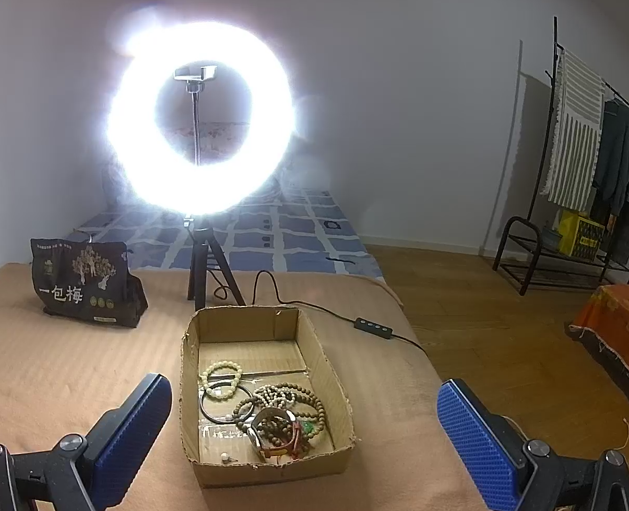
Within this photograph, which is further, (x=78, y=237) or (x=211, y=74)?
(x=78, y=237)

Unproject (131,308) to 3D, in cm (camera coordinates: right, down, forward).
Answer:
(-30.8, 8.5, 47.5)

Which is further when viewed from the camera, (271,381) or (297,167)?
(297,167)

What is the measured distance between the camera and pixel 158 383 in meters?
0.094

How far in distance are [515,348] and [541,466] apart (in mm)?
1332

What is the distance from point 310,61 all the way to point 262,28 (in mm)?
316

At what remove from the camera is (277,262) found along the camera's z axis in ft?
2.651

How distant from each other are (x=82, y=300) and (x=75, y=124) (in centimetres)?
77.5

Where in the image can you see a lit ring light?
[200,118]

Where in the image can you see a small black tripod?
(208, 264)

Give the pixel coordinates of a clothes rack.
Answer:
(597, 170)

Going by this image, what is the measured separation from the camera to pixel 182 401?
11.50 inches

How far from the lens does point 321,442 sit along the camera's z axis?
1.068ft

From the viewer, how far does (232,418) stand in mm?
342

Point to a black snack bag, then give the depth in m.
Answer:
[85,282], 0.454 m

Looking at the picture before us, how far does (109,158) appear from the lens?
1.074 m

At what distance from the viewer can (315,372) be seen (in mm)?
417

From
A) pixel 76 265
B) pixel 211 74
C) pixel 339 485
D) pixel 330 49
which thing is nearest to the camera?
pixel 339 485

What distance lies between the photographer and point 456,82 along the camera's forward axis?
157.3 centimetres

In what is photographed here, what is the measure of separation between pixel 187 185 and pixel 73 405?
1.170ft

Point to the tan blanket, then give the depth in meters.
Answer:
(38, 390), 0.303 meters

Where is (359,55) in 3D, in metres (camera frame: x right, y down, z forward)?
(0.251, -1.082, 1.477)
